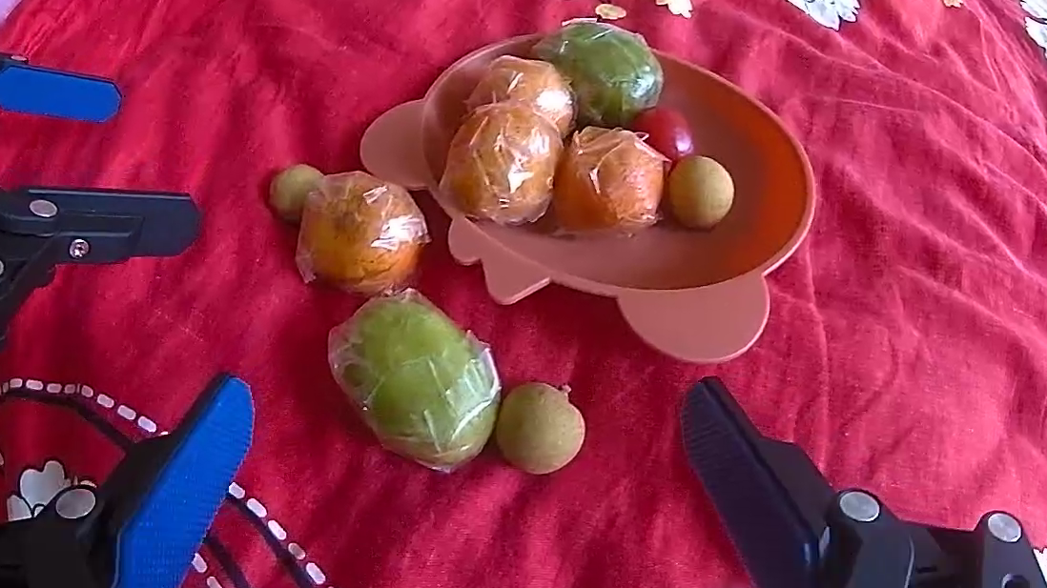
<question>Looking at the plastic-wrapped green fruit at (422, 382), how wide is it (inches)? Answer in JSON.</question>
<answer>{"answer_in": 1.5}</answer>
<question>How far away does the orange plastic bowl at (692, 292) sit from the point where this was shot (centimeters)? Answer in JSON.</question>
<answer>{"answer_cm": 16.3}</answer>
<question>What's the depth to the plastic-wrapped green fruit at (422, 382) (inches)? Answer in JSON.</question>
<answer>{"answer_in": 5.9}</answer>
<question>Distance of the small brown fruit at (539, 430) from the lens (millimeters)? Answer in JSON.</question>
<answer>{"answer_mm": 152}</answer>
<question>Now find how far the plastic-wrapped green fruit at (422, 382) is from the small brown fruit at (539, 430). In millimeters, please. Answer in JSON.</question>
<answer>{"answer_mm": 34}</answer>
